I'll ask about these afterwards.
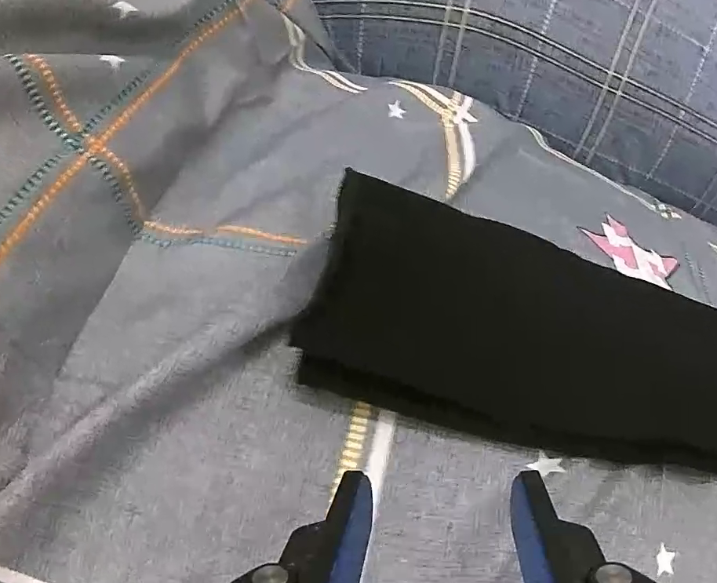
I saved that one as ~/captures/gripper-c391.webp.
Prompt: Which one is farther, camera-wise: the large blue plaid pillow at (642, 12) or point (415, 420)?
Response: large blue plaid pillow at (642, 12)

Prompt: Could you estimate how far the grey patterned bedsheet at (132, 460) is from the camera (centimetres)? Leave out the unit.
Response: 14.9

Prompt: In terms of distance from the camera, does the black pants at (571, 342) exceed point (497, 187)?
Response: no

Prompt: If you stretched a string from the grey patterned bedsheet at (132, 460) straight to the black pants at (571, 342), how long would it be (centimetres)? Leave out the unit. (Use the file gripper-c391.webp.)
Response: 19.3

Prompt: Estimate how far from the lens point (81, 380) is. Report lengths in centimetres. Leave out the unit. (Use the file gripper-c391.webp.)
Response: 16.1

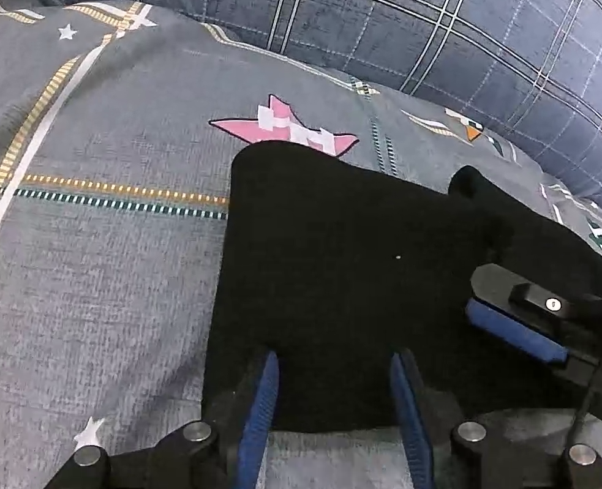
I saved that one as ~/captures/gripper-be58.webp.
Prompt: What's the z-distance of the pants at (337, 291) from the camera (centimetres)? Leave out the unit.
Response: 14.9

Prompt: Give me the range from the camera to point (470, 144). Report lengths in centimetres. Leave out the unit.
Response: 36.4

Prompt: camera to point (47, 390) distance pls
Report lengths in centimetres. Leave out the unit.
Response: 10.9

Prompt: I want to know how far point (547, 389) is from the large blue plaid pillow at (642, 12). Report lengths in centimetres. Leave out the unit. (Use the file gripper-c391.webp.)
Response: 37.2

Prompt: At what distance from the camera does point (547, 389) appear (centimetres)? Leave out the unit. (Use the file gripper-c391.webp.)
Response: 19.5

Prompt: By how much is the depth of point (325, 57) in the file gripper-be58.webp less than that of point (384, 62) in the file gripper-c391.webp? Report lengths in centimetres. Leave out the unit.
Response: 5.6

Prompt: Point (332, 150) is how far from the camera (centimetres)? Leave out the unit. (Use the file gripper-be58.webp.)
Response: 24.5

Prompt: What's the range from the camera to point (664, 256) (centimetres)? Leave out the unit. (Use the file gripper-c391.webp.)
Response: 31.6

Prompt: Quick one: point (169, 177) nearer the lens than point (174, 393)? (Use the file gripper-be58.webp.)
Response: no

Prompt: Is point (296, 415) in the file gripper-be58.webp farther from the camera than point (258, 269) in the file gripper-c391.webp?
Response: no

